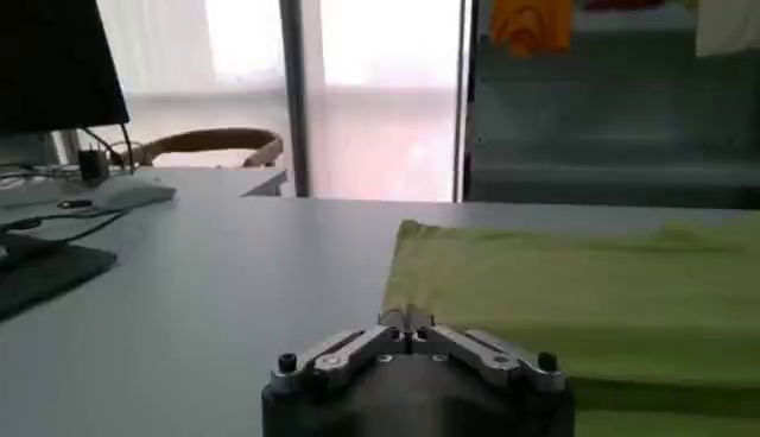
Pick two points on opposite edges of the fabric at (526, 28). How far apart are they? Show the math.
Physical size ≈ 18.2 cm
Endpoints: (491, 28), (571, 28)
Size in the image = 571 − 491 = 80 px
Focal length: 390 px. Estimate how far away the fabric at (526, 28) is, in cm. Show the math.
Depth = focal length × physical size ÷ size in the image = 390 × 18.2 ÷ 80 = 88.7 cm
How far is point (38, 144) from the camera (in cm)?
187.3
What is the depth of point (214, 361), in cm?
24.3
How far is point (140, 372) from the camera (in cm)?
23.4
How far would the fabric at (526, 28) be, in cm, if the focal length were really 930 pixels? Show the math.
Depth = focal length × physical size ÷ size in the image = 930 × 18.2 ÷ 80 = 211.6 cm
